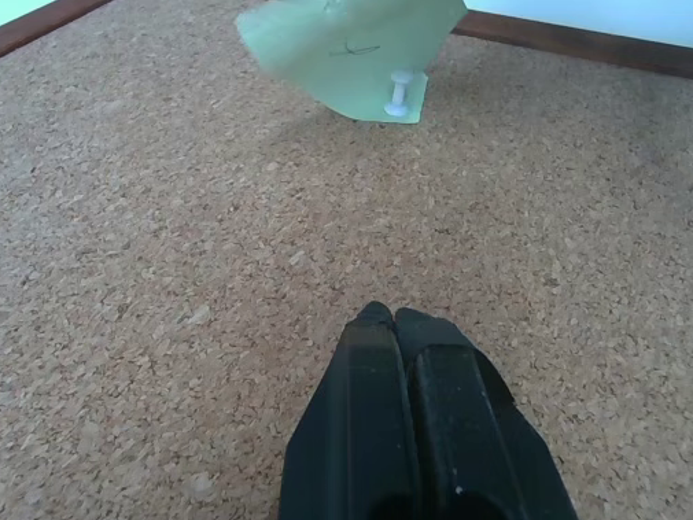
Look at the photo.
**Question:** Which is farther from the spot the photo was taken from, point [417, 100] or point [37, 2]?
**Answer:** point [37, 2]

**Question:** Does point [2, 288] sit beyond the 8.8 inches mark from the camera? True or false?
**Answer:** False

**Question:** Could you estimate how far point [347, 59] is from the camera? (in inches) No need to be exact.
**Answer:** 6

**Question:** If I'm looking through this camera, how far away is point [360, 301]? (in inches) No need to be exact.
**Answer:** 5

**Question:** For this image, determine the depth of point [668, 354]. (in inches) No need to be exact.
**Answer:** 4

**Question:** i need the depth for point [420, 21]
(in inches) No need to be exact.
**Answer:** 6

